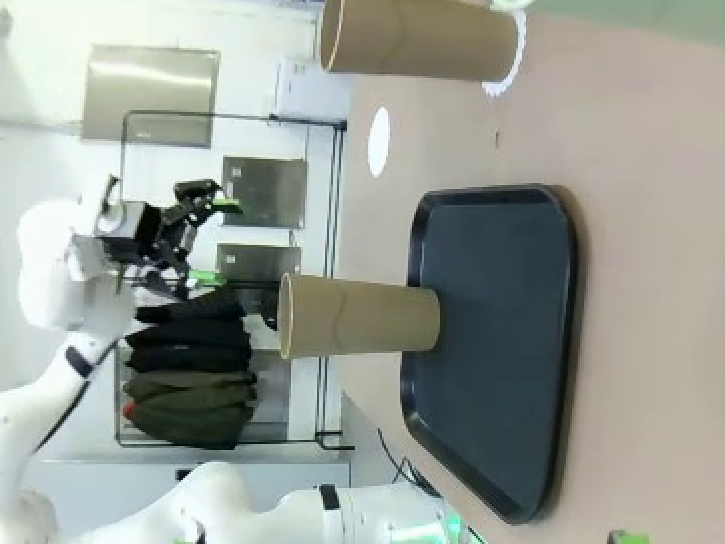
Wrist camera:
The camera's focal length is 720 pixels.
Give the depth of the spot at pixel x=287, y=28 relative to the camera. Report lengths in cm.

roughly 438.0 cm

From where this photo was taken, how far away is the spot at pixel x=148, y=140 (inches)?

roughly 166.2 in

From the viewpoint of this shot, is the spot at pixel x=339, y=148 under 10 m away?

yes

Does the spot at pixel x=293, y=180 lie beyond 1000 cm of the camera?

no

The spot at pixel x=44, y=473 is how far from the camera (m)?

roughly 3.933 m

